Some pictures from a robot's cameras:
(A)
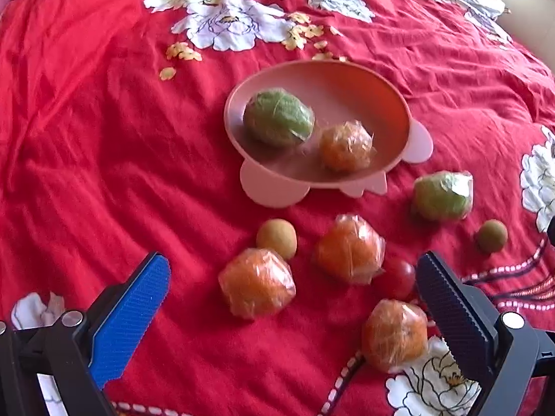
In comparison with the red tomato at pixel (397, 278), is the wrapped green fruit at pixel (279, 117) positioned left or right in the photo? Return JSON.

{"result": "left"}

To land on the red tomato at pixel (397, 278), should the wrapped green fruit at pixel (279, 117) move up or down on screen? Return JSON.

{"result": "down"}

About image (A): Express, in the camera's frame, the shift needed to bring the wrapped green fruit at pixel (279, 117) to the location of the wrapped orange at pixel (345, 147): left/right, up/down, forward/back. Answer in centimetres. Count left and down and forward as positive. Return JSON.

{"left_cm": -4.7, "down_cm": 2.1, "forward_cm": 0.3}

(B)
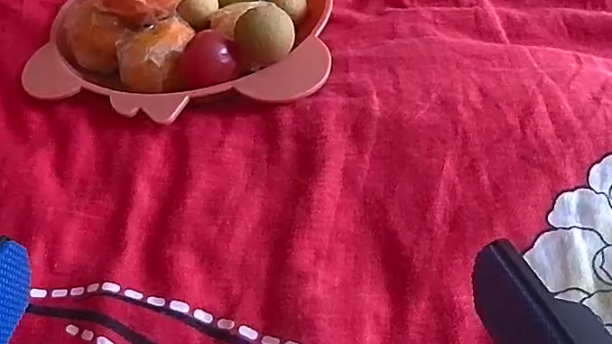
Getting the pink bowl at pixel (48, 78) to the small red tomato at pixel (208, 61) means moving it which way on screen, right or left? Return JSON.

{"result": "right"}

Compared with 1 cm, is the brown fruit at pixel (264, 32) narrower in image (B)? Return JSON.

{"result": false}

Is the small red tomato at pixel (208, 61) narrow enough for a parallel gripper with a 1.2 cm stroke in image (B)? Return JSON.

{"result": false}

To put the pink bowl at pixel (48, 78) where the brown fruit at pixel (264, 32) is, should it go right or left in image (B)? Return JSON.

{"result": "right"}

